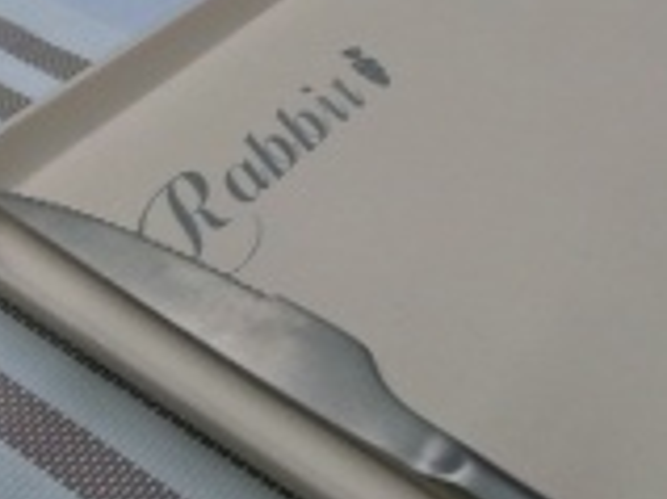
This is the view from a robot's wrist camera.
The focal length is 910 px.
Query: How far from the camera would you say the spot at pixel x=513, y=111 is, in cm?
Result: Estimated at 26.0 centimetres.
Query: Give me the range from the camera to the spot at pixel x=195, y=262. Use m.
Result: Roughly 0.207 metres.
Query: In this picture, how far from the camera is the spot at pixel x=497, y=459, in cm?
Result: 18.1 centimetres from the camera.
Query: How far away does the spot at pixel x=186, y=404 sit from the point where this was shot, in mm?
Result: 181 millimetres from the camera.
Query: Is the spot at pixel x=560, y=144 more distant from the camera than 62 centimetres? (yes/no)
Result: No
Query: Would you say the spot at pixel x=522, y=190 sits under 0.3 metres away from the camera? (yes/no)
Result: Yes
